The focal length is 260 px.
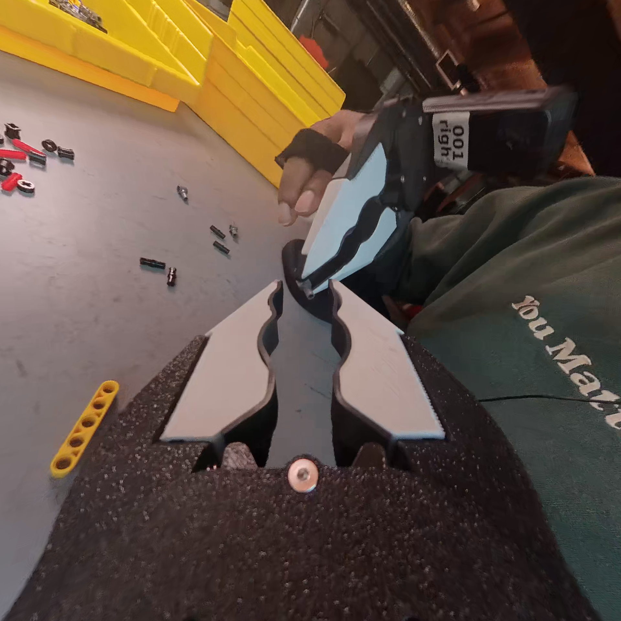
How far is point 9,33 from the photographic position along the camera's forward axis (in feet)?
0.686

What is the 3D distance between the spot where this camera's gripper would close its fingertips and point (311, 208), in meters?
0.056

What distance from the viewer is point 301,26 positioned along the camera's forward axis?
12.810 ft

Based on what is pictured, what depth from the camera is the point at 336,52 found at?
4.285 m

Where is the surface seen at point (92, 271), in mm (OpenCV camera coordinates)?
(-135, -24, 161)

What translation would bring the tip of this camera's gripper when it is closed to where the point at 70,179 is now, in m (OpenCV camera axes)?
(-0.175, -0.081, 0.037)

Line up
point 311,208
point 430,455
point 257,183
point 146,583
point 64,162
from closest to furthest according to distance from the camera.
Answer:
point 146,583 < point 430,455 < point 311,208 < point 64,162 < point 257,183

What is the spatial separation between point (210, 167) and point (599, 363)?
1.379ft

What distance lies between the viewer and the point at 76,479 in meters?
0.107

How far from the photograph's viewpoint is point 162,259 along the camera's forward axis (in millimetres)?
201

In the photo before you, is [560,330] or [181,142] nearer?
[560,330]

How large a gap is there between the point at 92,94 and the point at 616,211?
1.669 ft

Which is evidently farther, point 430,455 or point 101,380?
point 101,380

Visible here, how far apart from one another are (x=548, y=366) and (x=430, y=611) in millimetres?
207

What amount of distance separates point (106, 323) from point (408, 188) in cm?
22.1

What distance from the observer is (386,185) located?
0.198m

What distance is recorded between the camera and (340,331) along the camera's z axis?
0.106 meters

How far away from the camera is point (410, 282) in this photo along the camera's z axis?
1.362 feet

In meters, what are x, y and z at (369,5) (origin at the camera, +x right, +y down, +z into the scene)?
(0.934, -4.832, 4.121)

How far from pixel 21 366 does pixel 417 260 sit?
41.3cm

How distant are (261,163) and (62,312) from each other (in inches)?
14.51

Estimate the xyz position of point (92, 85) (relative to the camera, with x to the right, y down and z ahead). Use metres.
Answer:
(-0.229, -0.235, 0.273)

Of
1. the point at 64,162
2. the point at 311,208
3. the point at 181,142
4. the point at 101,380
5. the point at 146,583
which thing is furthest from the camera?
the point at 181,142

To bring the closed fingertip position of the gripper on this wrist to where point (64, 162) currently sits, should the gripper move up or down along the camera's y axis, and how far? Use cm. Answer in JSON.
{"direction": "up", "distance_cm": 9.7}

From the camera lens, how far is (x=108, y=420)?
125 mm

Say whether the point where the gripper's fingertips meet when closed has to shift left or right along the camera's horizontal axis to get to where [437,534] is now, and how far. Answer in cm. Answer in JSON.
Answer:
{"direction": "right", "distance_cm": 2.2}

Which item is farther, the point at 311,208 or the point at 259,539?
the point at 311,208
